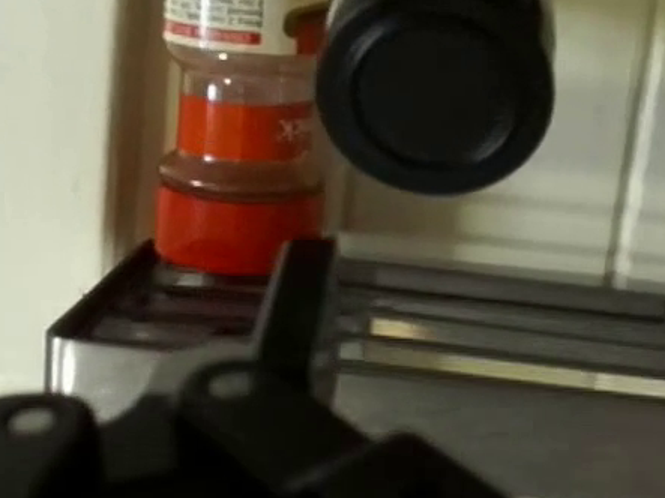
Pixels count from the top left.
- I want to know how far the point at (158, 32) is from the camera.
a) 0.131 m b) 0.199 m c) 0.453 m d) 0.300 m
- d)
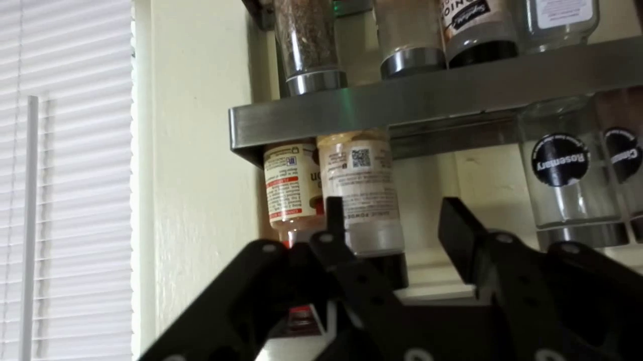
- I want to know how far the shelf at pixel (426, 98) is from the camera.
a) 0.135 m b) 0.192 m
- b)
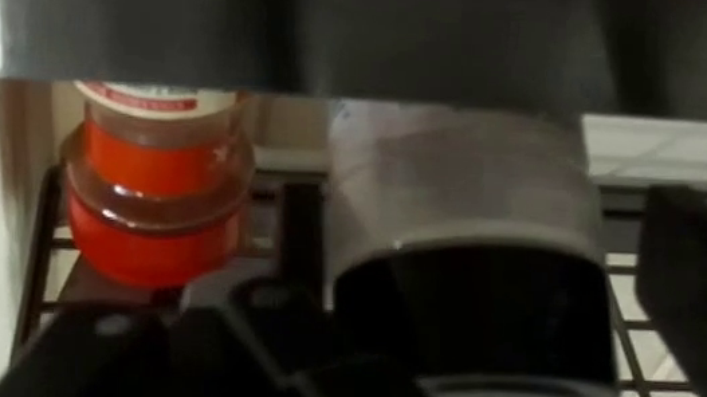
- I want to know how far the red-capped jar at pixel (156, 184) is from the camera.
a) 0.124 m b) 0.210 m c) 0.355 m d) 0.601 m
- b)
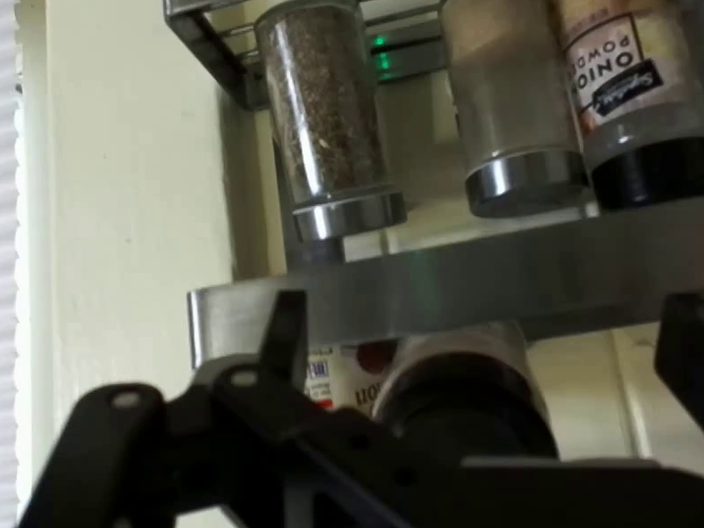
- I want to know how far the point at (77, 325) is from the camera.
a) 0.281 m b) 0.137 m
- a)
